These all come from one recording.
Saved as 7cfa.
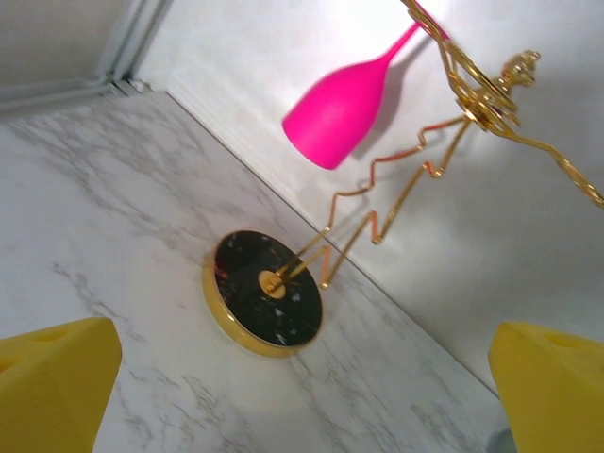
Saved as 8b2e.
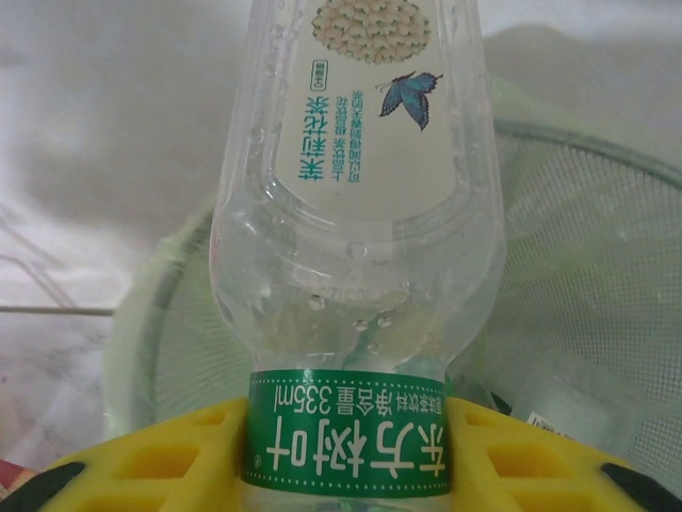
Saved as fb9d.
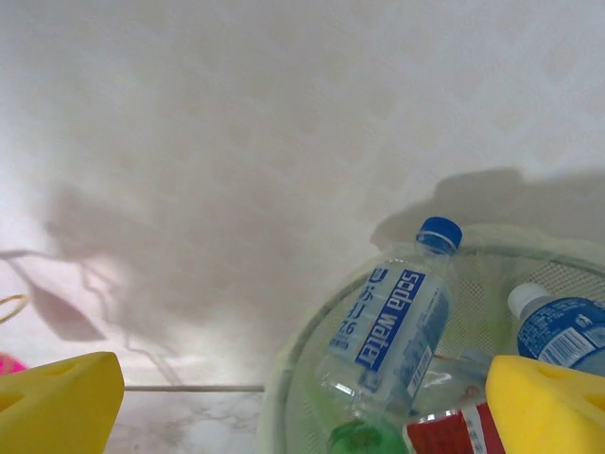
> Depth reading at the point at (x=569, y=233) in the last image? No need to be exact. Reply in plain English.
346 mm.
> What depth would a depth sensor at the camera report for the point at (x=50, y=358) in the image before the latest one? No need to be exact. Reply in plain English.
That's 489 mm.
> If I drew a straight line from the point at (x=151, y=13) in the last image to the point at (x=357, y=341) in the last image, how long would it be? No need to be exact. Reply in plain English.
They're about 287 mm apart.
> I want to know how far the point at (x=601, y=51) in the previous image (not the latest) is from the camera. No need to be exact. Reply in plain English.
260 mm from the camera.
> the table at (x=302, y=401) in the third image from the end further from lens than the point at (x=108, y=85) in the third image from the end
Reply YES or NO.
NO
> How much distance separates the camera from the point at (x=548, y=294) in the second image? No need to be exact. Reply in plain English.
About 276 mm from the camera.
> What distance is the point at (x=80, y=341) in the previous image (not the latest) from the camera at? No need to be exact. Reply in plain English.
About 502 mm.
